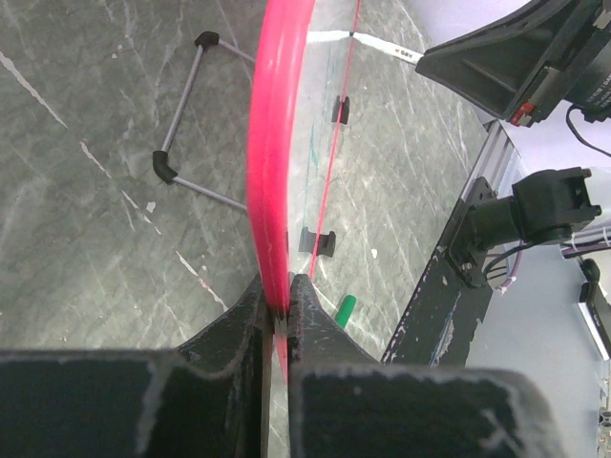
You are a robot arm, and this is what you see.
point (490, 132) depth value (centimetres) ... 76
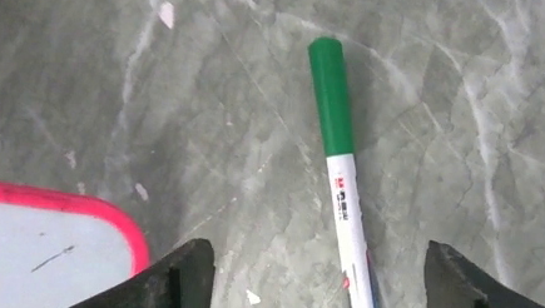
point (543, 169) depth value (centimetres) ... 18
